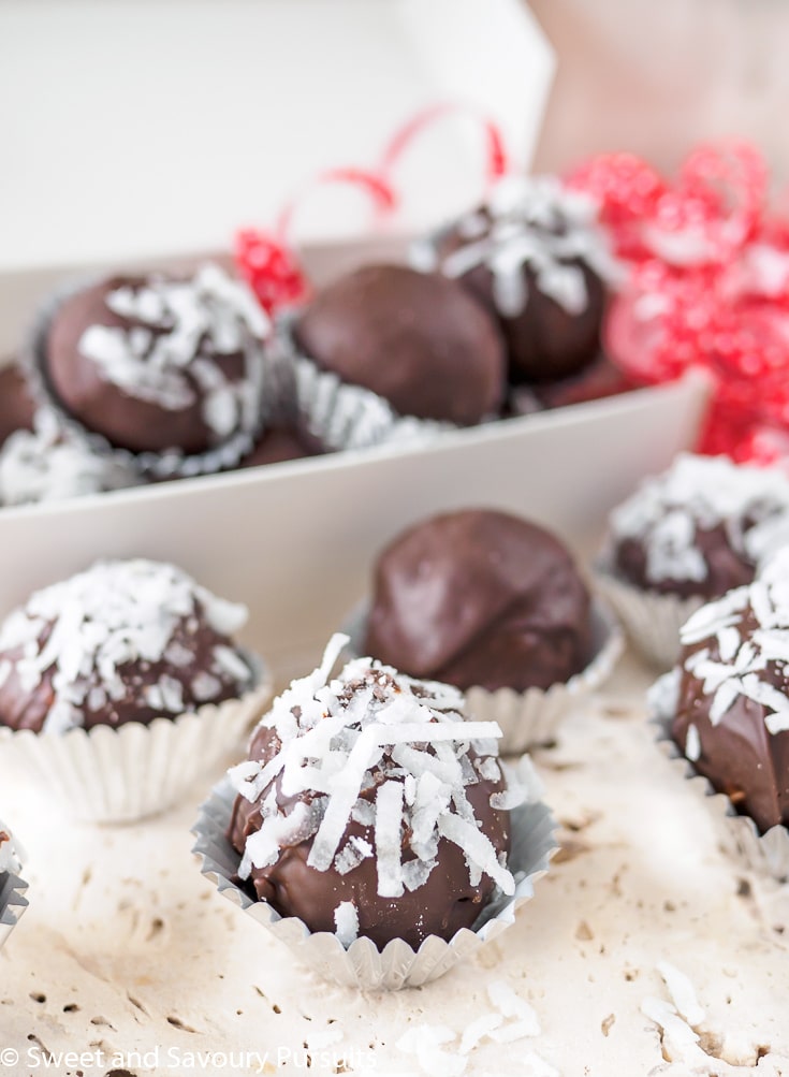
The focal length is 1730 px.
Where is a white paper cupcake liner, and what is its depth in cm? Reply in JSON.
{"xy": [363, 950], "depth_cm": 22.3}
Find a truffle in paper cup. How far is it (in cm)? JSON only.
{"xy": [375, 825], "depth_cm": 22.1}
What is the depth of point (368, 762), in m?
0.222
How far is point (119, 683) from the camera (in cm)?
25.6
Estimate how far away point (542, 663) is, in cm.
27.8
